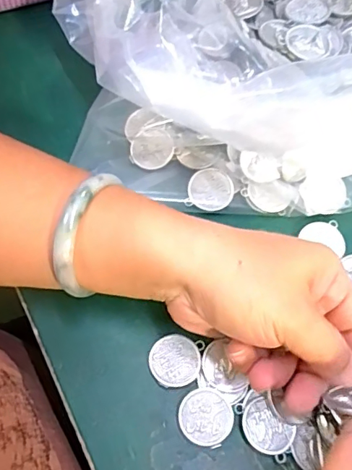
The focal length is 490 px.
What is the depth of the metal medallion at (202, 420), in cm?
26.7
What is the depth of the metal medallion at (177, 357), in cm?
27.9
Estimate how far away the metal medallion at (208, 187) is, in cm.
32.0
